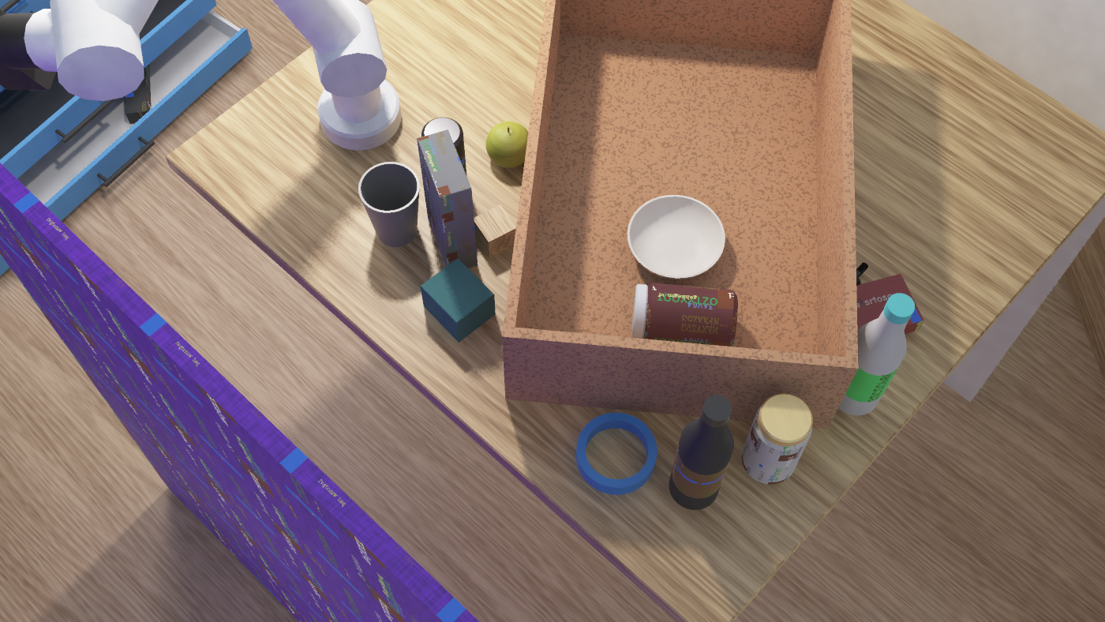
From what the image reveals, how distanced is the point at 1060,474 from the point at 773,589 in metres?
0.607

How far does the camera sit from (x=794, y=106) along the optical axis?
1808mm

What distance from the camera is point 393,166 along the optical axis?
5.380 feet

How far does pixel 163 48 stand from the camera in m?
2.760

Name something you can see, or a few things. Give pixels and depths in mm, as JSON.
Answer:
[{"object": "box", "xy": [458, 300], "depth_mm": 1595}, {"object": "bottle", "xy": [878, 355], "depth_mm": 1455}]

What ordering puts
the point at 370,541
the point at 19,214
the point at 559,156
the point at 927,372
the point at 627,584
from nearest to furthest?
the point at 370,541 → the point at 19,214 → the point at 927,372 → the point at 559,156 → the point at 627,584

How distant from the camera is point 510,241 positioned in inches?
66.22

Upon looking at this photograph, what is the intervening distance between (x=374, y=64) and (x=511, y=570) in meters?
1.063

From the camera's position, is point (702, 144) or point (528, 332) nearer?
point (528, 332)

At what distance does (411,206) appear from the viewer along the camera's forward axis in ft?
5.295

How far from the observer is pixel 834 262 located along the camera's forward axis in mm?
1558

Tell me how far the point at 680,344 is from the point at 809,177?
1.423 ft

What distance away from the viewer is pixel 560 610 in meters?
2.295

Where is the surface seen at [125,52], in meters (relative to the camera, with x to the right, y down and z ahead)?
(-0.434, -0.263, 1.300)

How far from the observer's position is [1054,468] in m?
2.434

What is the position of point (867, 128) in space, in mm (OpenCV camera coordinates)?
(443, -257, 1796)

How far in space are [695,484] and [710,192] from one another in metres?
0.461

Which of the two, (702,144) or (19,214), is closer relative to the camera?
(19,214)
